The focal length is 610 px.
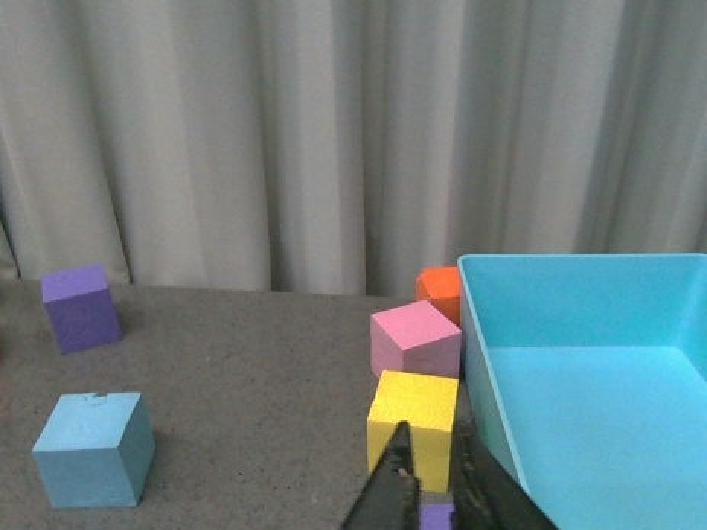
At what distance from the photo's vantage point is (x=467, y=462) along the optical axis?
86mm

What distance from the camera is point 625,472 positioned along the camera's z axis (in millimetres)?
450

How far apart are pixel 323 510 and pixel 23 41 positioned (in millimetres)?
507

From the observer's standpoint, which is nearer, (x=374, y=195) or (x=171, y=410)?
(x=171, y=410)

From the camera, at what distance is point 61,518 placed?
1.392ft

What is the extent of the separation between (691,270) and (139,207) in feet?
1.913

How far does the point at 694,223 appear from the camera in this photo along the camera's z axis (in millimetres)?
627

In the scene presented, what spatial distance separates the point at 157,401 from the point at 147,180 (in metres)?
0.266

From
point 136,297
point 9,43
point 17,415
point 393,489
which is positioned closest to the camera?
point 393,489

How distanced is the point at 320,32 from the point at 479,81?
167 mm

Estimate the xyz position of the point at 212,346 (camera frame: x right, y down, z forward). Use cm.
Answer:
(-14.3, 8.3, 61.5)

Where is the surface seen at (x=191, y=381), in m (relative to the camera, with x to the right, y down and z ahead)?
(-0.152, 0.109, 0.564)

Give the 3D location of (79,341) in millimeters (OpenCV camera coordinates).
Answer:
(-273, 77, 607)

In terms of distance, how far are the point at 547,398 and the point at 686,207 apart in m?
0.262

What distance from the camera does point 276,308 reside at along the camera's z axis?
682mm

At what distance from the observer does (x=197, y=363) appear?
589 millimetres

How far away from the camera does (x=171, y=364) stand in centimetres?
58.7

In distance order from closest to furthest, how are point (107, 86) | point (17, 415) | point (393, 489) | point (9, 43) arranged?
point (393, 489) → point (17, 415) → point (9, 43) → point (107, 86)

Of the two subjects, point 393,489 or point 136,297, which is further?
point 136,297

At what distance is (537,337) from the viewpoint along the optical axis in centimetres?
59.7

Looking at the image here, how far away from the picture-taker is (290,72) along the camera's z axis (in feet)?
2.003

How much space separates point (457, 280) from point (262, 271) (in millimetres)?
239

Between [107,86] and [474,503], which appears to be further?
[107,86]
